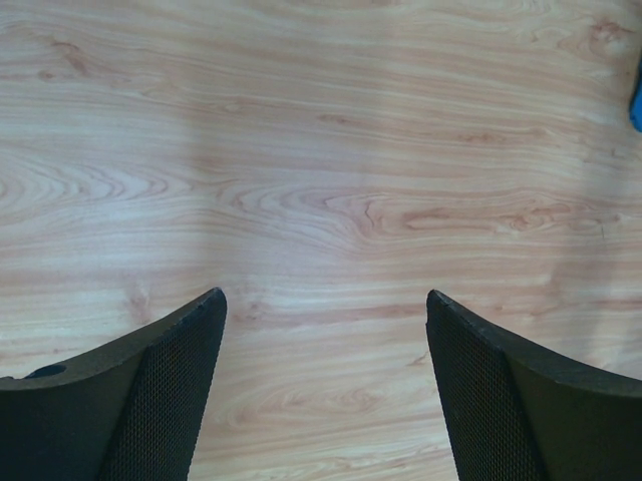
depth of the surface at x=220, y=298
Use a full sentence.
Seen from the camera, the surface at x=220, y=298 lies at a depth of 14.0 centimeters.
I need to know: is the surface at x=228, y=130 over 60 centimeters from the camera?
no
does the surface at x=12, y=161 exceed 40 centimeters in distance from the camera
no
How much distance separates the camera from the surface at x=27, y=195? Use a full sentence.
The range from the camera to the surface at x=27, y=195 is 26.3 centimeters.
Which is further off, the surface at x=482, y=23 or the surface at x=287, y=465? Use a full sentence.
Of the surface at x=482, y=23 and the surface at x=287, y=465, the one farther from the camera is the surface at x=287, y=465.
How far into the scene is the surface at x=596, y=413, counting from the camera? Use a full sentence.
The z-distance from the camera to the surface at x=596, y=413 is 5.3 centimeters.
